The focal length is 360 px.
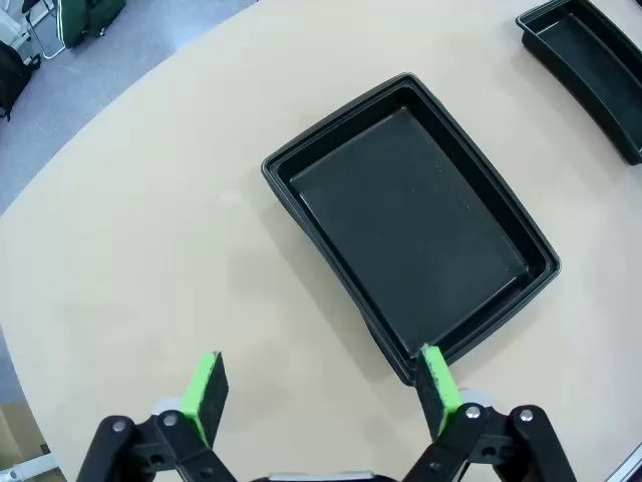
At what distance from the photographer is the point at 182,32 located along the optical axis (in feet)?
4.656

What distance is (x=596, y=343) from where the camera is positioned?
22.9cm

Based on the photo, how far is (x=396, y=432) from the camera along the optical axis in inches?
9.37

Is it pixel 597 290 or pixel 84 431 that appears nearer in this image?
pixel 597 290

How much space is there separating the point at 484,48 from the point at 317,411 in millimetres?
351

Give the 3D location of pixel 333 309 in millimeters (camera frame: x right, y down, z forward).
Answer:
(9, 46, 260)

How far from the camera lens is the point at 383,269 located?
261 millimetres

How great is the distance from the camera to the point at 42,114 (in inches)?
56.82

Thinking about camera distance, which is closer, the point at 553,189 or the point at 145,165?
the point at 553,189

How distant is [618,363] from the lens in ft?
0.728

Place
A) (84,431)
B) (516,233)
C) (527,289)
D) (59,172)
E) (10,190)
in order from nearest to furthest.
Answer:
(527,289) → (516,233) → (84,431) → (59,172) → (10,190)

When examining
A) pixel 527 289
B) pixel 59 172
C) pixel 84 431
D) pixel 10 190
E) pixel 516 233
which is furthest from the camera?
pixel 10 190

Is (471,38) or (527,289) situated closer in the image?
(527,289)

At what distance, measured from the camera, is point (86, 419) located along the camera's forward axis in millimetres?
266

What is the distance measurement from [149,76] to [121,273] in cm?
20.7

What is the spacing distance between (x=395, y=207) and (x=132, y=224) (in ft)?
0.741

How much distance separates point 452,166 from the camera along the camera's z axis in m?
0.267

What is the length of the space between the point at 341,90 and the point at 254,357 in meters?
0.230

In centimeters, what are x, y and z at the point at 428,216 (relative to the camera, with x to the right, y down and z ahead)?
(8.1, -2.2, 26.4)

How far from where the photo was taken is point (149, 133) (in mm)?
309

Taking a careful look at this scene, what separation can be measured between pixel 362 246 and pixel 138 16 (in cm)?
201.0

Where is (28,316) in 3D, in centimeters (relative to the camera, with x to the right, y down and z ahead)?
(-31.5, 7.6, 29.2)

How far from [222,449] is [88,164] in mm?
301
